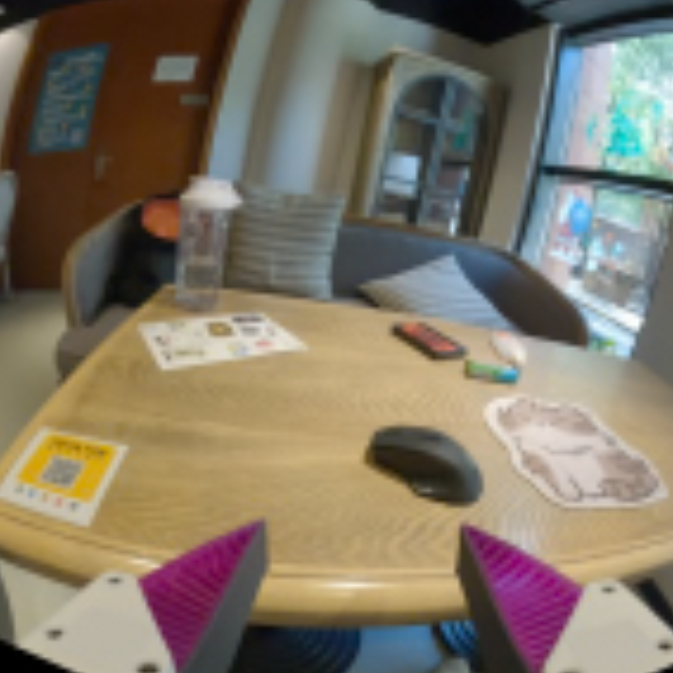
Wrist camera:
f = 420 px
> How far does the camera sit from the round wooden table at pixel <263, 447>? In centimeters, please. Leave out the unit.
38
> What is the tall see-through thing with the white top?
A clear bottle
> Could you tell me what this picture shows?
A wooden table with several small items on it stands in front of a grey sofa with striped cushions, in a room with a brown door, a cabinet and a large window.
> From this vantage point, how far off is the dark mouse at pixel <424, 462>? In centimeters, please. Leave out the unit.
35
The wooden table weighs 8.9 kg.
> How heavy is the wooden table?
8.9 kg
